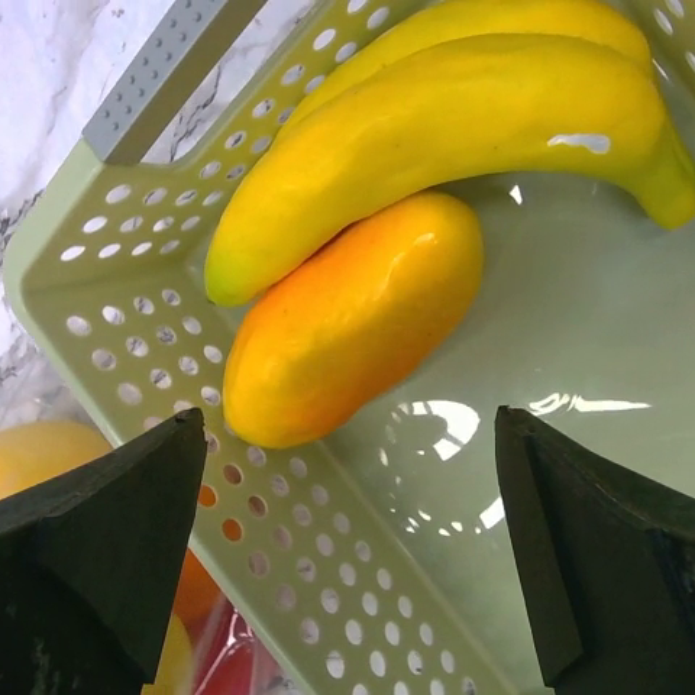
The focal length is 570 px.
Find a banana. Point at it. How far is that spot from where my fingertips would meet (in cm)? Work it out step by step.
Where the fingertips would meet: at (352, 426), depth: about 14.9 cm
Banana: at (497, 102), depth: about 13.6 cm
Forward = object depth - fingertip depth = 13.6 - 14.9 = -1.3 cm
Right of the fingertips: about 3.5 cm
Down from the fingertips: about -8.0 cm
Distance = sqrt(forward^2 + right^2 + down^2) = sqrt((-1.3)^2 + 3.5^2 + (-8.0)^2) = 8.8 cm
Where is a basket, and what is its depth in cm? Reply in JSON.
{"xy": [671, 351], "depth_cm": 19.6}
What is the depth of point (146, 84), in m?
0.147
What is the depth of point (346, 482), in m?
0.253
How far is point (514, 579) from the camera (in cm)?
24.0
